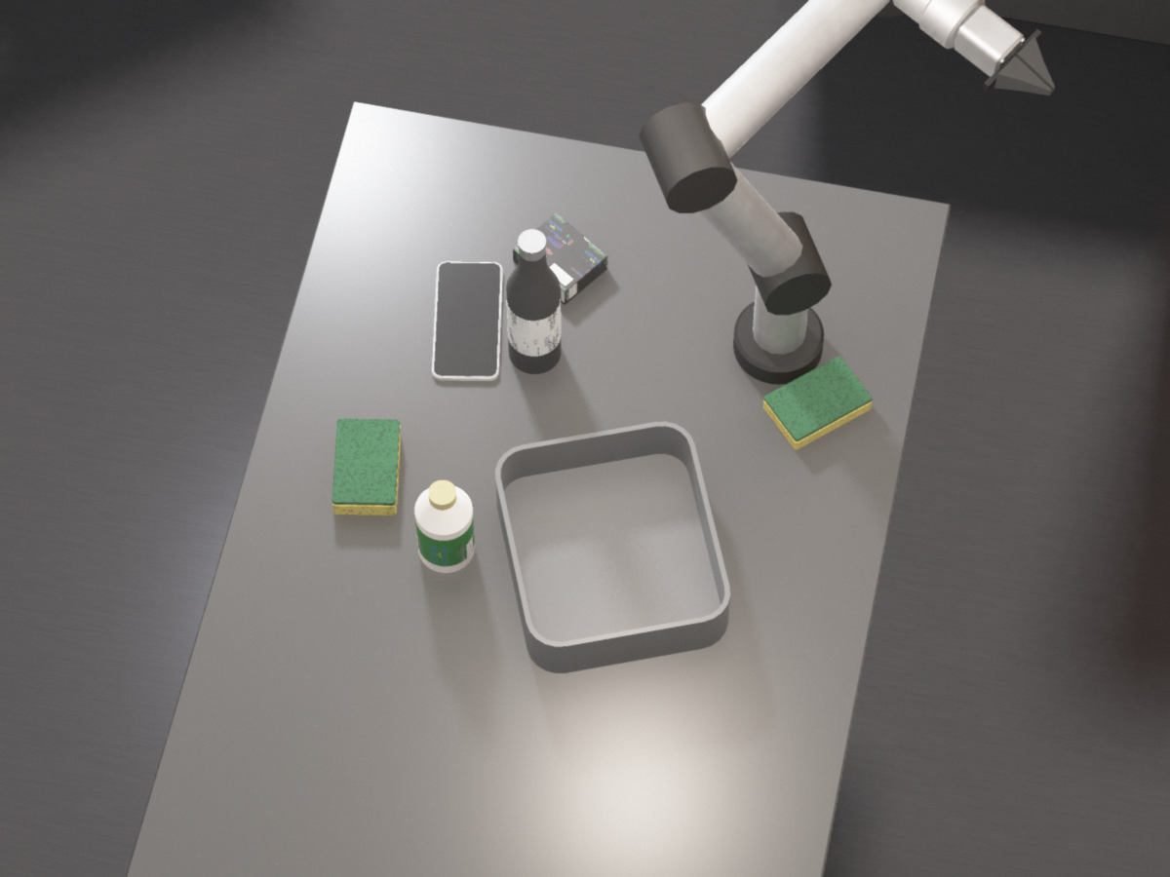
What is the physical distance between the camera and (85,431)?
4996 mm

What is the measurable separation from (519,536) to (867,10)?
0.692 meters

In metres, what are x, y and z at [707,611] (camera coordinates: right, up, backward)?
(0.134, -0.189, -3.939)

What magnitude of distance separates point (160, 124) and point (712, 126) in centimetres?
172.8

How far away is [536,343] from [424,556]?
277 mm

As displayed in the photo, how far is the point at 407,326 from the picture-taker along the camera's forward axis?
4.125 m

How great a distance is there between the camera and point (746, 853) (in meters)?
3.800

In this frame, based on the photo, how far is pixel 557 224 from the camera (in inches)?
163.81

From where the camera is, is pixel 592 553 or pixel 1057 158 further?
pixel 1057 158

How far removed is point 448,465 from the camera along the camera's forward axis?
13.237 feet

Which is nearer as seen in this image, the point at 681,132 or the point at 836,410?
the point at 681,132

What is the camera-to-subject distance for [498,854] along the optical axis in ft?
12.467

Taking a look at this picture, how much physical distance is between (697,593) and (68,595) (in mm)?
1231

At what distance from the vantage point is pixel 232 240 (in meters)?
5.152

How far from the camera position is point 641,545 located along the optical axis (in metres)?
3.980

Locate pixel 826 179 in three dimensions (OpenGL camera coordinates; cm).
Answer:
(34.8, 37.3, -520.2)
